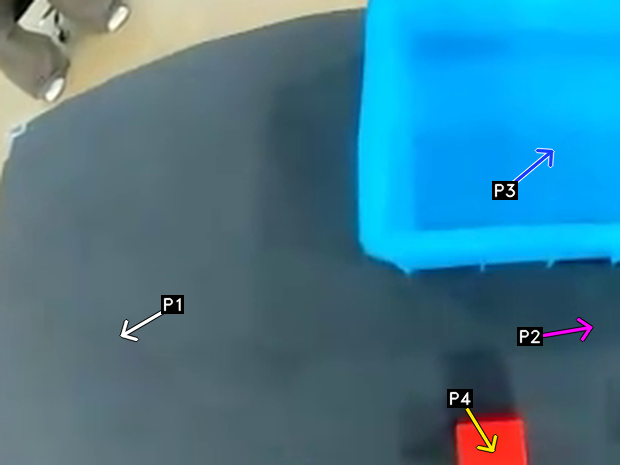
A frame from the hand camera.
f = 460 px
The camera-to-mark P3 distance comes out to 21.6 centimetres.
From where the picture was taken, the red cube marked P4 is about 16.6 centimetres away.
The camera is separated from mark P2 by 18.8 centimetres.
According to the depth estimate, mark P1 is 28.6 centimetres from the camera.
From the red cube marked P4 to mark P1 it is 23.8 centimetres.
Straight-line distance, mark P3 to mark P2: 9.6 centimetres.
